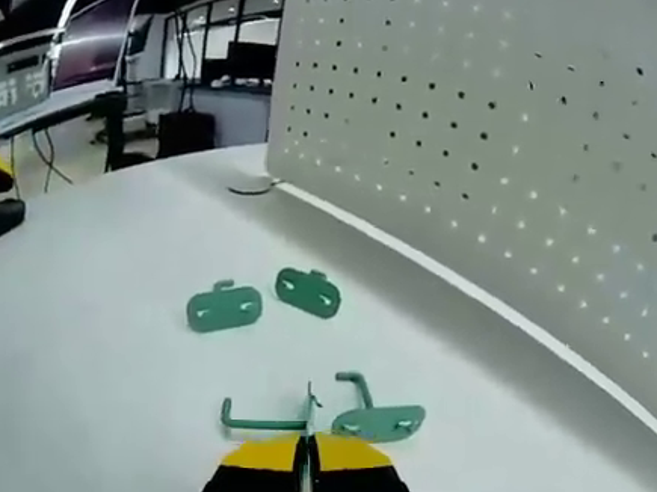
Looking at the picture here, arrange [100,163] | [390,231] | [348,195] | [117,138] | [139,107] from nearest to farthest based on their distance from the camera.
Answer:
1. [390,231]
2. [348,195]
3. [117,138]
4. [100,163]
5. [139,107]

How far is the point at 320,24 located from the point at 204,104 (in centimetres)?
232.1

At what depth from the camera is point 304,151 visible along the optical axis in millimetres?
339

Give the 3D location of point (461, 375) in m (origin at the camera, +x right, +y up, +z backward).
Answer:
(0.084, -0.077, -0.174)

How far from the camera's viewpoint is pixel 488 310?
0.782ft

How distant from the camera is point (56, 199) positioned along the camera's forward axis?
0.289 meters

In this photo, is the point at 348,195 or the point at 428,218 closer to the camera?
the point at 428,218

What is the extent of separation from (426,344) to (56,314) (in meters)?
0.249

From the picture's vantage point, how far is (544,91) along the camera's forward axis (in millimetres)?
167

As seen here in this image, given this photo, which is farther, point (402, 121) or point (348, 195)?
point (348, 195)

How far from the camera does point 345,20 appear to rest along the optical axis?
25.1 cm

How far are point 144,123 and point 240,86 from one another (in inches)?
89.96

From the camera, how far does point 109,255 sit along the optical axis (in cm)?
21.5

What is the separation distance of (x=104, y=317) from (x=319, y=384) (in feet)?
0.457

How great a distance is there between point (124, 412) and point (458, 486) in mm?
165

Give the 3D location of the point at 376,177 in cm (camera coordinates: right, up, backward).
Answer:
(4.5, 6.4, -28.9)

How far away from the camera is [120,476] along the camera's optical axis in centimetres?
8.6

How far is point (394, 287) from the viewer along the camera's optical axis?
242 mm

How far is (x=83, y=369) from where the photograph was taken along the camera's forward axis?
0.126m

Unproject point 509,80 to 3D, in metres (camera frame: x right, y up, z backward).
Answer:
(0.132, 0.124, -0.182)

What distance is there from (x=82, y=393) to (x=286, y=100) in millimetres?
333

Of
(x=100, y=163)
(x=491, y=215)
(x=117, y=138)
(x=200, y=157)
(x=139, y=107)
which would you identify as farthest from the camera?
(x=139, y=107)

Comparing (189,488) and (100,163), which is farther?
(100,163)
